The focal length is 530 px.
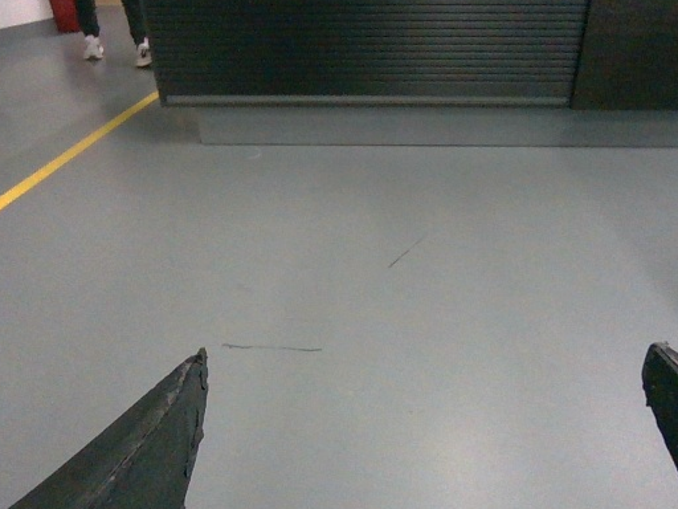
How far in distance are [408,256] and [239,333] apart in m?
0.430

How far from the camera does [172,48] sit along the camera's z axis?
1.660 m

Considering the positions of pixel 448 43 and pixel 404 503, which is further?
pixel 448 43

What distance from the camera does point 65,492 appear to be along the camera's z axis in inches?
2.85

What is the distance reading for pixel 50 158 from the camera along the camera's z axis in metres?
1.817

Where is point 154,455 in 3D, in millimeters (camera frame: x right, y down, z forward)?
(-29, 31, 84)

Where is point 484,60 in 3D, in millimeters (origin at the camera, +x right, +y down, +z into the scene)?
(442, -593, 1579)

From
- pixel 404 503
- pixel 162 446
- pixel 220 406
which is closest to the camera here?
pixel 162 446

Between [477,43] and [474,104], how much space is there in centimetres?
18.6

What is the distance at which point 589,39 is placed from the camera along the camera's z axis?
59.32 inches

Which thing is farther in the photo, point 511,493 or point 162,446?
point 511,493

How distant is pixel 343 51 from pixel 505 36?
48.6 centimetres

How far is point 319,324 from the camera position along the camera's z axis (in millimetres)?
1022

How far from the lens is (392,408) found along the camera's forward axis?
840 mm

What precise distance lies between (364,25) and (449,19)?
25.1cm

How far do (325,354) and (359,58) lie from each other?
102.7cm

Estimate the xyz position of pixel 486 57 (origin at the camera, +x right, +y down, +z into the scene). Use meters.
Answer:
(0.449, -0.599, 1.574)

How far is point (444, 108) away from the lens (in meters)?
1.702

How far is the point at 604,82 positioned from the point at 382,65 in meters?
0.684

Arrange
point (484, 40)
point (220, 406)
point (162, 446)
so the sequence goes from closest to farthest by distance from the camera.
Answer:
point (162, 446), point (220, 406), point (484, 40)

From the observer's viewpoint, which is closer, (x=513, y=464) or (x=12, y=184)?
(x=513, y=464)

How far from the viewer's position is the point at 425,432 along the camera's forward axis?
797mm

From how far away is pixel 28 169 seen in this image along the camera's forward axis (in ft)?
5.742
